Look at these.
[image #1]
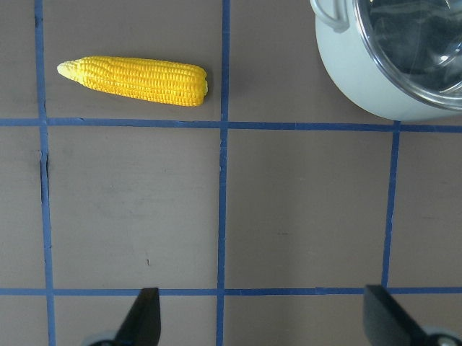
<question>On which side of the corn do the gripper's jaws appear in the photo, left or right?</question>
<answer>right</answer>
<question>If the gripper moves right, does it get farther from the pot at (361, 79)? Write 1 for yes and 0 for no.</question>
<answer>0</answer>
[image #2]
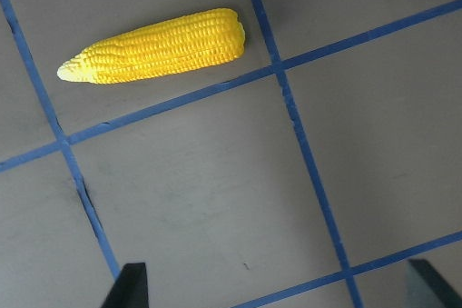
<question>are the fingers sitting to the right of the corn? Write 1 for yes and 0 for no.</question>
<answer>1</answer>
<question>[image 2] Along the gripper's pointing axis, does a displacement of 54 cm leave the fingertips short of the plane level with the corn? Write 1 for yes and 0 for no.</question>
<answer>0</answer>
